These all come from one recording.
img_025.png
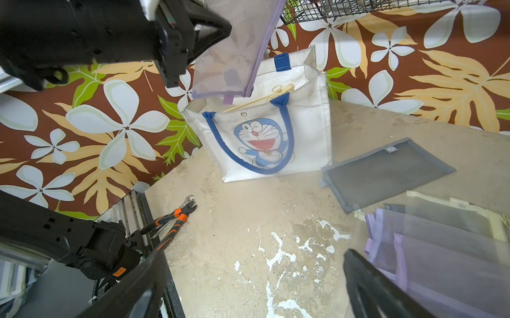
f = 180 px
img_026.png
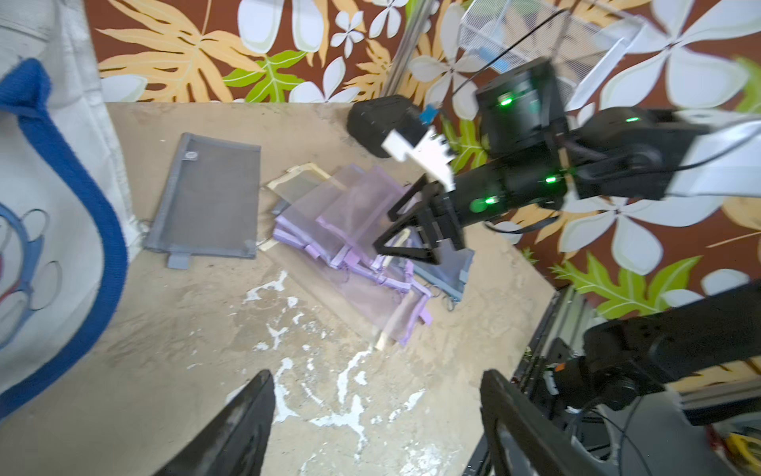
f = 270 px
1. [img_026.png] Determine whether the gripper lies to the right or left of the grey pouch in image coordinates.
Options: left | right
right
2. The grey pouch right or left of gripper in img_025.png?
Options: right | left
right
